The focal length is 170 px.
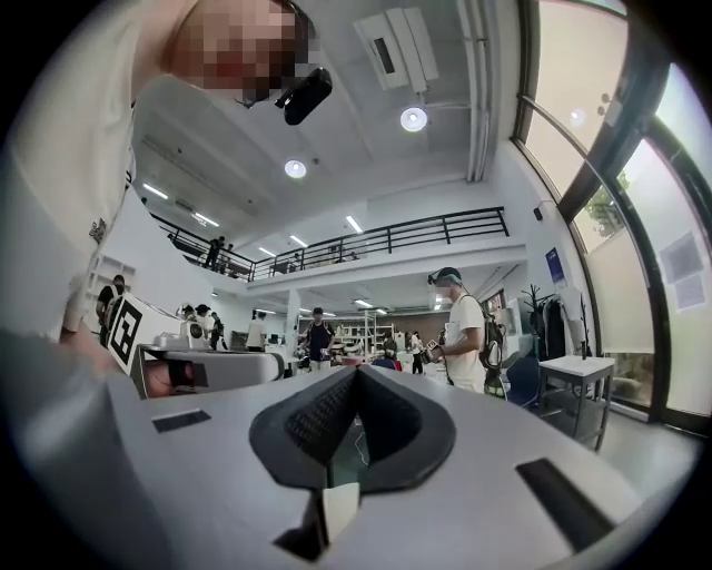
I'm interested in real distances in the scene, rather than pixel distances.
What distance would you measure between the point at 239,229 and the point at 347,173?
20.499 ft

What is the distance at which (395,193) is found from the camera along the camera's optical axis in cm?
433.4

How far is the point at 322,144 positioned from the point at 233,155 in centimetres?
290.8

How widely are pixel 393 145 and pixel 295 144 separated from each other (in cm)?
271.6

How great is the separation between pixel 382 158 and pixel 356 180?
1019mm

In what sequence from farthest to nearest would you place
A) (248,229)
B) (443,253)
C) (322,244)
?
(248,229)
(322,244)
(443,253)

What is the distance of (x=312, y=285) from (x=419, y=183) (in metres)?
3.924

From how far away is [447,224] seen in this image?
11.151 feet

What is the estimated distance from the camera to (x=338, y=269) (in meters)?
3.894

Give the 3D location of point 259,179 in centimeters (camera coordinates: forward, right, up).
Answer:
(477.7, -340.5, 354.3)

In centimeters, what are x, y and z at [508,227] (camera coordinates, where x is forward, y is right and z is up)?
(277.6, 323.6, 116.8)

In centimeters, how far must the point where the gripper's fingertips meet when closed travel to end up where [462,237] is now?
397.2

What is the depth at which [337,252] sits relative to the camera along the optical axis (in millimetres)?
4506

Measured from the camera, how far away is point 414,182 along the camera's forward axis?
3.979 m

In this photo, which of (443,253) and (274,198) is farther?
(274,198)

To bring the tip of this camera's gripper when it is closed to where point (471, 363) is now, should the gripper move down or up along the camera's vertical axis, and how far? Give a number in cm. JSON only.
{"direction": "down", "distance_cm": 51.9}

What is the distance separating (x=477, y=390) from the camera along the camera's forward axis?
898 mm

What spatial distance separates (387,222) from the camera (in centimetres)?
413.0

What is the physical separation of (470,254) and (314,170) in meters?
4.964

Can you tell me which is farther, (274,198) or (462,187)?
(274,198)

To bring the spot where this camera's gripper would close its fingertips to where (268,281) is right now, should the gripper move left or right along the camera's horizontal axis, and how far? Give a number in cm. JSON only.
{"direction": "left", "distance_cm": 281.8}

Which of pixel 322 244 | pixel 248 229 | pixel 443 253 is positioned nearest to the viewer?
pixel 443 253

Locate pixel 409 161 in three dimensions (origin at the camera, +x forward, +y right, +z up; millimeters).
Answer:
(4110, 1494, 3465)

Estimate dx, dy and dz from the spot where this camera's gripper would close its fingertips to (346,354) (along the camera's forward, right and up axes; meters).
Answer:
(3.509, -0.256, -1.595)

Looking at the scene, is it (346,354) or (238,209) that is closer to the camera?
(346,354)

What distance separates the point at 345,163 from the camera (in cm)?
441.5

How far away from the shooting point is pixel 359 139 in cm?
371.8
